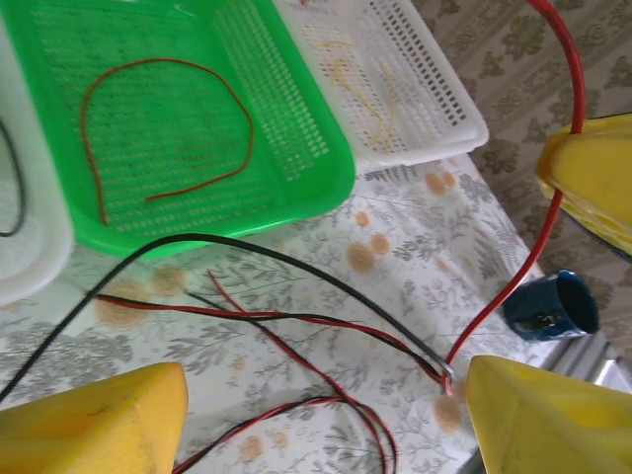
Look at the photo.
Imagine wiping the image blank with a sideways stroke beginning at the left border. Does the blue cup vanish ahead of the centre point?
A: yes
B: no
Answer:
B
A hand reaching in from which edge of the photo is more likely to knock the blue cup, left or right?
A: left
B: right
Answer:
B
